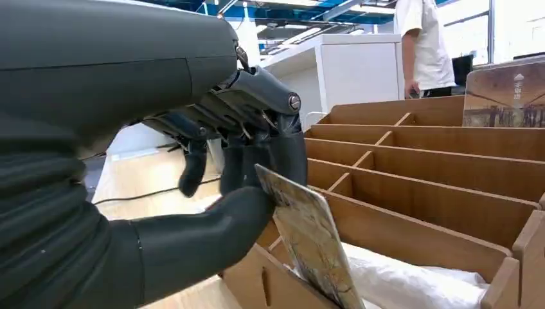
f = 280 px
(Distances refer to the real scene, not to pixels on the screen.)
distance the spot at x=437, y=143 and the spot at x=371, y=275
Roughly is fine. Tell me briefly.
10 cm
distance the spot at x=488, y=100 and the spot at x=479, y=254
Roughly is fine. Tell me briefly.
11 cm
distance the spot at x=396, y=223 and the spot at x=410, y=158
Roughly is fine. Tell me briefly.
5 cm
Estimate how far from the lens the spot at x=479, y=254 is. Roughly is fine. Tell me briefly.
Depth: 11 cm.
